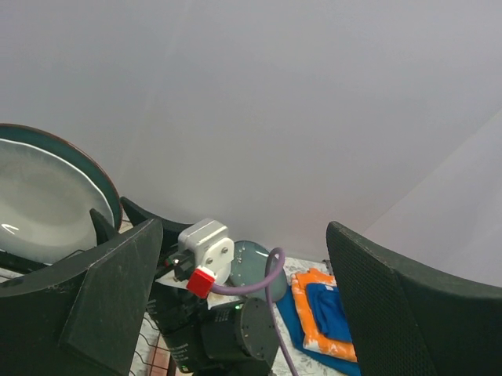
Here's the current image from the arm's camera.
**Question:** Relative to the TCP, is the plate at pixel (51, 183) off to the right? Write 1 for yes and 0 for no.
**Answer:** 0

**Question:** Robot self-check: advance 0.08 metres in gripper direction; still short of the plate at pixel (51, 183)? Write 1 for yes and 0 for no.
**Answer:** 1

